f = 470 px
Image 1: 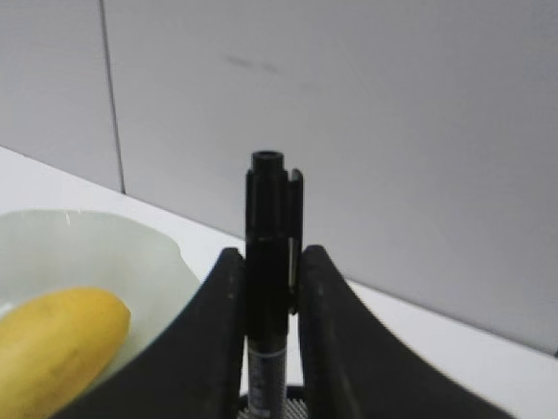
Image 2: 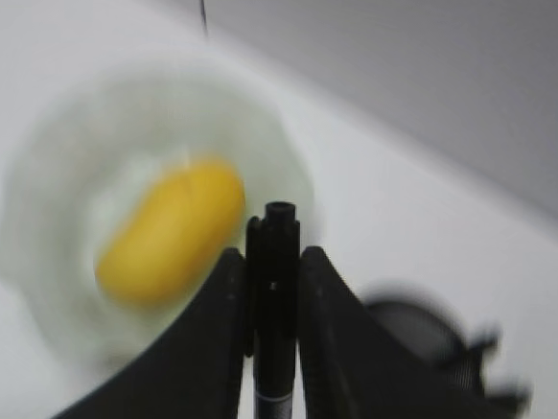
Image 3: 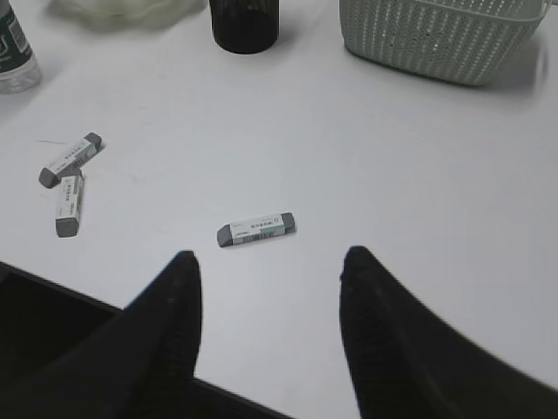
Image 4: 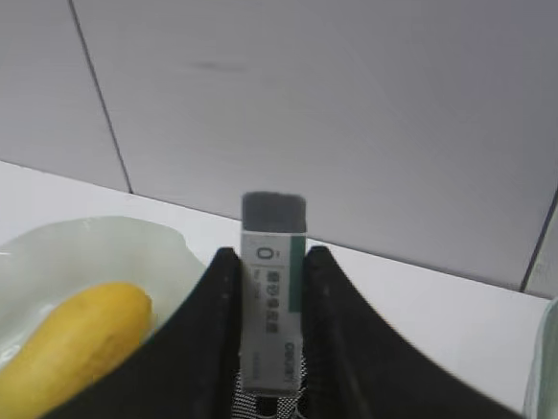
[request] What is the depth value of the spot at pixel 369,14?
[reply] 306 millimeters
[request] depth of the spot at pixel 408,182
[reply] 374 millimeters
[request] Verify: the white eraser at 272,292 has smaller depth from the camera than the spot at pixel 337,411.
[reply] No
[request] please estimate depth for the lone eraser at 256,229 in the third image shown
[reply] 379 millimeters
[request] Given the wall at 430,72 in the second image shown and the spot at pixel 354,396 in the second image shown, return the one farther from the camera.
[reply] The wall at 430,72 in the second image shown
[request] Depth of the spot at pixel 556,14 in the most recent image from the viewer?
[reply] 263 millimeters
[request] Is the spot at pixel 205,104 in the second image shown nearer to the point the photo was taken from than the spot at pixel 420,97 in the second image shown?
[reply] No
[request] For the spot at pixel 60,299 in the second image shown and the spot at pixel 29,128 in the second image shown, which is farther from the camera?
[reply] The spot at pixel 29,128 in the second image shown
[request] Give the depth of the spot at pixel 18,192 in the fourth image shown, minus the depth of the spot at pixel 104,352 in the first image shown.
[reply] 276 millimeters
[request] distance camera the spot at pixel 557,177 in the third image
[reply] 425 millimeters
